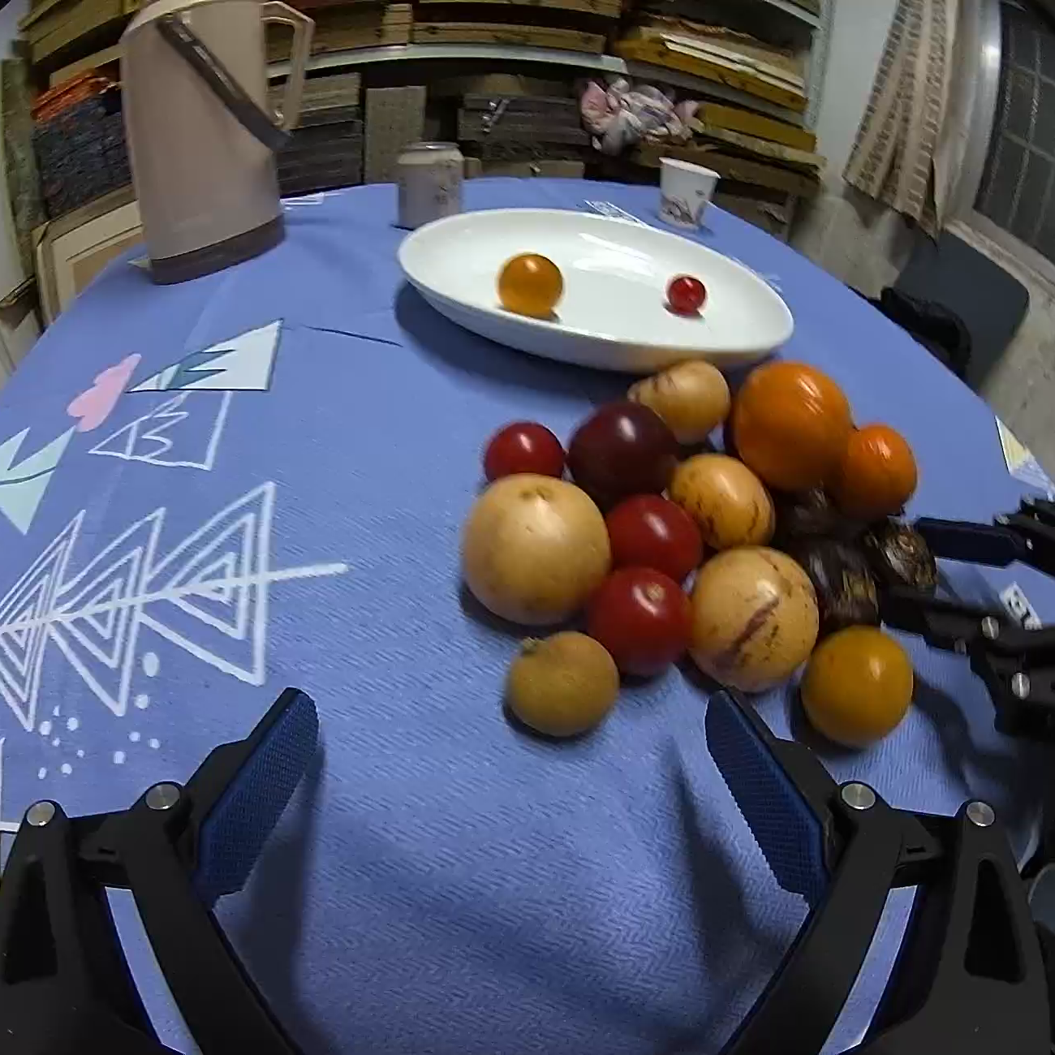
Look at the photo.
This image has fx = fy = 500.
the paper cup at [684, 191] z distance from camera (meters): 0.453
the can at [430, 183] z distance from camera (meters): 0.364
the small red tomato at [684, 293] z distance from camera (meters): 0.281
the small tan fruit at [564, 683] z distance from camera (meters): 0.120
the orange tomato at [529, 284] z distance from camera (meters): 0.242
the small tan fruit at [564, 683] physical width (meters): 0.028
